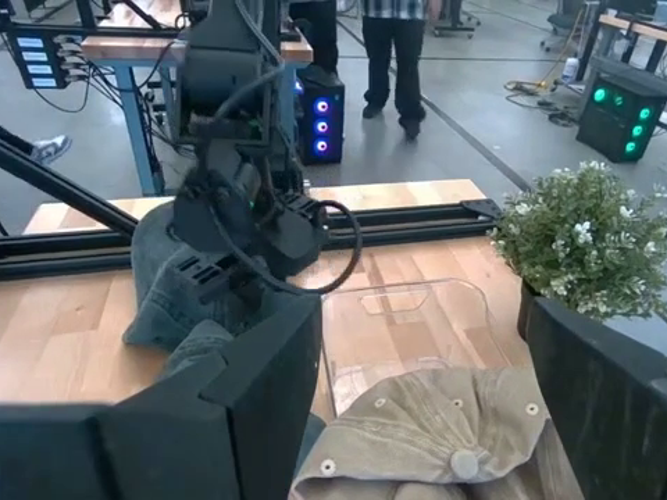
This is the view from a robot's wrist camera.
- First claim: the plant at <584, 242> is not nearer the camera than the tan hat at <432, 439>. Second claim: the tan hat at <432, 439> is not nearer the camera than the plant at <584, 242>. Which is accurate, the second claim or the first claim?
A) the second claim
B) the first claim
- B
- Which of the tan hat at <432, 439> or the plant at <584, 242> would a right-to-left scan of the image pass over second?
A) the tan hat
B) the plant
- A
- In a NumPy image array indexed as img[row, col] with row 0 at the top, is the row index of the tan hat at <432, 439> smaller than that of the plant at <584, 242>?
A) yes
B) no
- B
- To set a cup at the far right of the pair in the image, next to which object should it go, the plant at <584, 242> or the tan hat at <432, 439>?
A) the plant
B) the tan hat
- A
